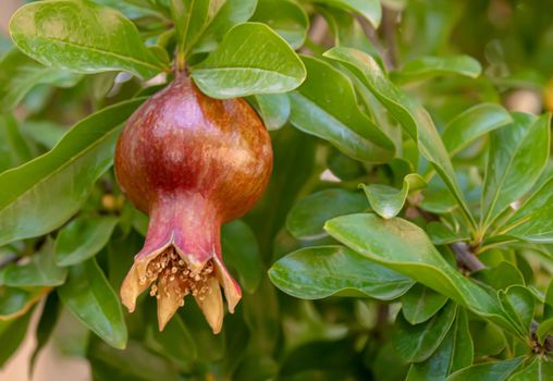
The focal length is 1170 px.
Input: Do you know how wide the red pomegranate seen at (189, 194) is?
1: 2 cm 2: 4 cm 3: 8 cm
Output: 2
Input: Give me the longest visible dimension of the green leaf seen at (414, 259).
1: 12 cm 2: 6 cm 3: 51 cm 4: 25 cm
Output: 2
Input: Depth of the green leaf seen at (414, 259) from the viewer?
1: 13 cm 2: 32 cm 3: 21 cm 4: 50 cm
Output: 2
